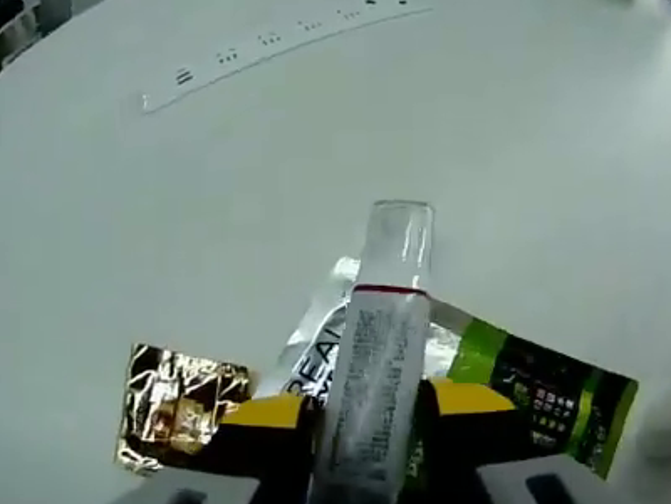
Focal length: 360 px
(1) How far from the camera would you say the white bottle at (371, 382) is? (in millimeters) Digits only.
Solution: 97
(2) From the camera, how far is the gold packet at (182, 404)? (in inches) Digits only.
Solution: 5.3
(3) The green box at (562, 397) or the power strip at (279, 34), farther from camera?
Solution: power strip
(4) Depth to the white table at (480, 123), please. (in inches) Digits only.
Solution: 7.9
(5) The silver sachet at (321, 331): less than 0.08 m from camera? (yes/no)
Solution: no
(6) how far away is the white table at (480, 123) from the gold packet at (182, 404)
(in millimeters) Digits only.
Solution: 228
